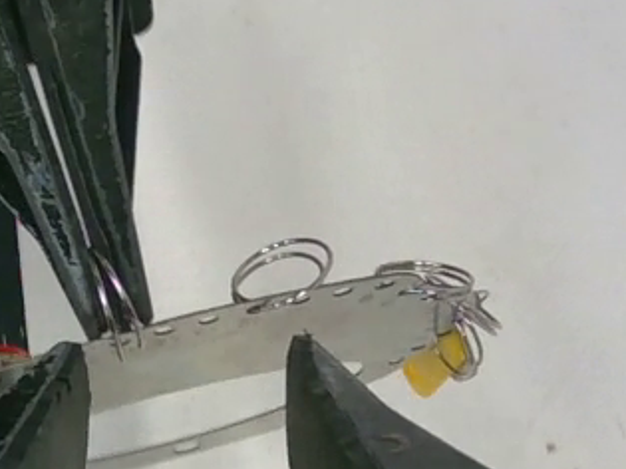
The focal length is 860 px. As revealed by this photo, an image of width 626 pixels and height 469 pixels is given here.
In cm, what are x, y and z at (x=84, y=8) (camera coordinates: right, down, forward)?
(-4.3, -4.2, 15.6)

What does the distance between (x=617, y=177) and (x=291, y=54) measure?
0.619 ft

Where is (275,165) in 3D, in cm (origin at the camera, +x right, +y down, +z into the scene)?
(-2.2, -3.6, 46.0)

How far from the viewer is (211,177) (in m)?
0.452

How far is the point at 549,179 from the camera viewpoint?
47.7cm

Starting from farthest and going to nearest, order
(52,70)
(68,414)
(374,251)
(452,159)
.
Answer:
1. (452,159)
2. (374,251)
3. (52,70)
4. (68,414)

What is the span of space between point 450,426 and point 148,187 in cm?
19.1

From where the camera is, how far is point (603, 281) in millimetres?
451

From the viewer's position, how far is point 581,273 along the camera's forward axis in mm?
452

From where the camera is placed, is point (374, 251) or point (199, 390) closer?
point (199, 390)

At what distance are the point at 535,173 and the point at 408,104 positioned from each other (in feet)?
0.254

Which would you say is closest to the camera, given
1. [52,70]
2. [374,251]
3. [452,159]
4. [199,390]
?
[52,70]

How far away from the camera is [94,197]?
16.3 cm

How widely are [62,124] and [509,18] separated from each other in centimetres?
41.8

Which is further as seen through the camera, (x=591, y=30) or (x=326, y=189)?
(x=591, y=30)

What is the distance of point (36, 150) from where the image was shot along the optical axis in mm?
158

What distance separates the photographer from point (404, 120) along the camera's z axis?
1.589 ft

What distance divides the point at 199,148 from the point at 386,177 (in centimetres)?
10.1

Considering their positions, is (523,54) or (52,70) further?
(523,54)

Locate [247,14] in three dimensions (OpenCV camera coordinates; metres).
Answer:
(-0.040, -0.129, 0.509)

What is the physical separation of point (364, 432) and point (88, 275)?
0.277 feet

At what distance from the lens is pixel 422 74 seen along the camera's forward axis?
0.501 meters

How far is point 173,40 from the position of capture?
493mm
